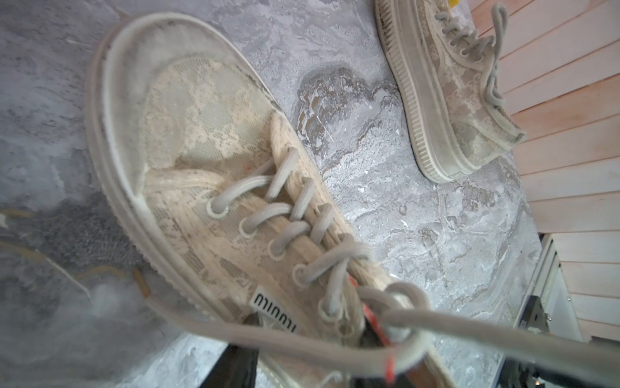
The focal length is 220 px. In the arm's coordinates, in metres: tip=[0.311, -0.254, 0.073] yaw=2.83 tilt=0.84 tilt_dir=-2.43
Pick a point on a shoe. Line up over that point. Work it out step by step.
Shoe: pixel (442, 61)
Going straight down, the gripper lands at: (260, 297)
Error right in the picture ≈ 0.157 m
Error up in the picture ≈ 0.199 m
Picture right, in the arm's axes = (cos(yaw), sin(yaw)) = (cos(2.83), sin(2.83)) = (-0.952, 0.307)
Picture up, in the arm's axes = (-sin(yaw), cos(yaw)) = (-0.307, -0.952)
Move = error right × picture right + error up × picture up = 0.157 × (-0.952, 0.307) + 0.199 × (-0.307, -0.952) = (-0.211, -0.141) m
Goal = tip + move = (0.311, -0.254) + (-0.211, -0.141) = (0.100, -0.395) m
Length of the move = √((-0.211)² + (-0.141)²) = 0.254 m
Lined up to begin with (within 0.02 m)? 0.254 ≥ 0.02, so no
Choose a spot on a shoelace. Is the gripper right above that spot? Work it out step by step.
Shoelace: pixel (476, 47)
Going straight down, the gripper lands at: (260, 297)
Error right in the picture ≈ 0.180 m
Error up in the picture ≈ 0.207 m
Picture right, in the arm's axes = (cos(yaw), sin(yaw)) = (cos(2.83), sin(2.83)) = (-0.952, 0.307)
Picture up, in the arm's axes = (-sin(yaw), cos(yaw)) = (-0.307, -0.952)
Move = error right × picture right + error up × picture up = 0.180 × (-0.952, 0.307) + 0.207 × (-0.307, -0.952) = (-0.235, -0.142) m
Goal = tip + move = (0.311, -0.254) + (-0.235, -0.142) = (0.076, -0.396) m
Length of the move = √((-0.235)² + (-0.142)²) = 0.275 m
Lined up (within 0.02 m)? 0.275 ≥ 0.02, so no
